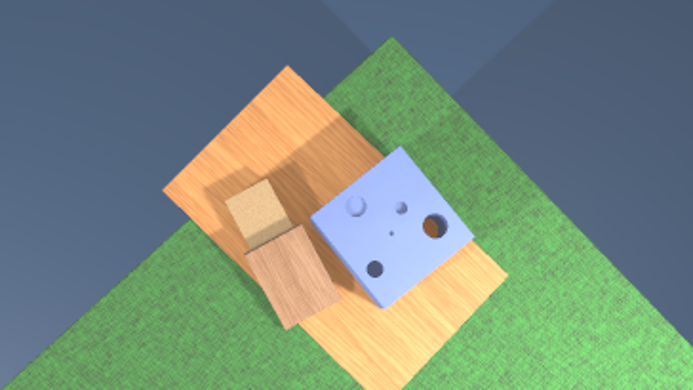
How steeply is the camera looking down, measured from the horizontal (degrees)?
82
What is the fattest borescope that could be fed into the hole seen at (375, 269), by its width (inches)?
0.8
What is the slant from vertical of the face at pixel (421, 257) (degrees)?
90
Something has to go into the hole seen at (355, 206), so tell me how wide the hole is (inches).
1.1
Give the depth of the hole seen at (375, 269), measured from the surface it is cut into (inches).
1.1
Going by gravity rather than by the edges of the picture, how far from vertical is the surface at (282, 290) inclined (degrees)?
74
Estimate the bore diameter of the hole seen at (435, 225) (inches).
1.3
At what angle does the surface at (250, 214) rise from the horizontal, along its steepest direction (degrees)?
0
